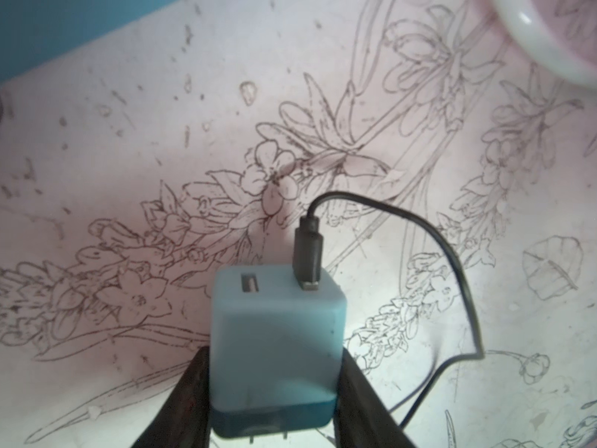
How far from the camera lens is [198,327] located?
91mm

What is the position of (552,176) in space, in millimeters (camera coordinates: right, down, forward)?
(117, -21, 129)

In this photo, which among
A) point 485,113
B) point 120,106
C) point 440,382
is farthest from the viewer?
point 440,382

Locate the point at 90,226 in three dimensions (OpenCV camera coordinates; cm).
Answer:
(-6.5, 0.1, 7.2)

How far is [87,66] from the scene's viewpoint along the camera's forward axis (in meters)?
0.063

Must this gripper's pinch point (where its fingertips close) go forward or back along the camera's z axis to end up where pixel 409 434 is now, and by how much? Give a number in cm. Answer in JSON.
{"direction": "forward", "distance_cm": 4.8}

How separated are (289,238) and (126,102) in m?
0.066

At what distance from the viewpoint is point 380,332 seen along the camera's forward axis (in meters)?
0.119

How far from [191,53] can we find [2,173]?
62 mm

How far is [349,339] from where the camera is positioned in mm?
115

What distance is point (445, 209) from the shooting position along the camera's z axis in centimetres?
11.4

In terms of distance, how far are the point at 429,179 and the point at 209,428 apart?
0.366ft

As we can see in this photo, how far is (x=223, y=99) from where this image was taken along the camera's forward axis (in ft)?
0.251

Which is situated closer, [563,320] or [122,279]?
[122,279]

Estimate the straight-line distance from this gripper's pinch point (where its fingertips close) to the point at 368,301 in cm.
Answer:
4.6

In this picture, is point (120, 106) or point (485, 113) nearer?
point (120, 106)

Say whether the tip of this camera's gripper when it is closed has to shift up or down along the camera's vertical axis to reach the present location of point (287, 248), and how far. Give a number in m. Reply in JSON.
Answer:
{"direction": "up", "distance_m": 0.040}

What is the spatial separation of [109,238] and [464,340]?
165 mm

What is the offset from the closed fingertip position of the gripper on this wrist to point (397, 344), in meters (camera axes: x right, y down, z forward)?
(0.056, 0.004, 0.029)

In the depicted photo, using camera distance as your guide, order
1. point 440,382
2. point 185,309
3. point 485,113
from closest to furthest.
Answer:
point 185,309 < point 485,113 < point 440,382

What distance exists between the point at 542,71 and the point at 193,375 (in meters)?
0.170

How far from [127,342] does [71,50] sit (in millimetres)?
87

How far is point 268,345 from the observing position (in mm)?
71

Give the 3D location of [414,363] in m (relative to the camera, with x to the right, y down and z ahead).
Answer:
(0.056, 0.064, 0.131)

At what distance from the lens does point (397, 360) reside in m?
0.127

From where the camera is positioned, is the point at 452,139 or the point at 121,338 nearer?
the point at 121,338

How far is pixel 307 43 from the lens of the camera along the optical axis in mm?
81
